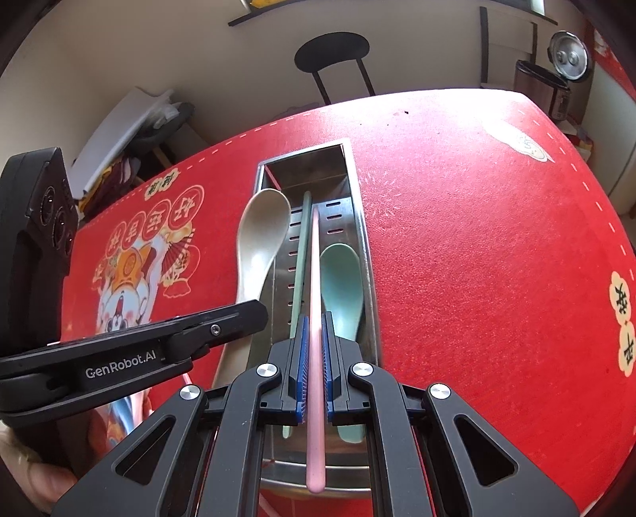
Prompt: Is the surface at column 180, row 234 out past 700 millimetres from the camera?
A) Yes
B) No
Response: B

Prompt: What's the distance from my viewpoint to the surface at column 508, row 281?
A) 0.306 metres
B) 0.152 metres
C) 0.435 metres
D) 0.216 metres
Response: B

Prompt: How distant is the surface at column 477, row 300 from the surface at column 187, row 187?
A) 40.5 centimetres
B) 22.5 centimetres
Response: A

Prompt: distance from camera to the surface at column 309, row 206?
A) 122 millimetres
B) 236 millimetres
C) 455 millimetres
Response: B

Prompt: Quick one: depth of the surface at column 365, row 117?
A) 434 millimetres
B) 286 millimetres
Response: B

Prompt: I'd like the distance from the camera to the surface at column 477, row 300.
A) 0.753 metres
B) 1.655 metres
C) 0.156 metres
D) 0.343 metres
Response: C

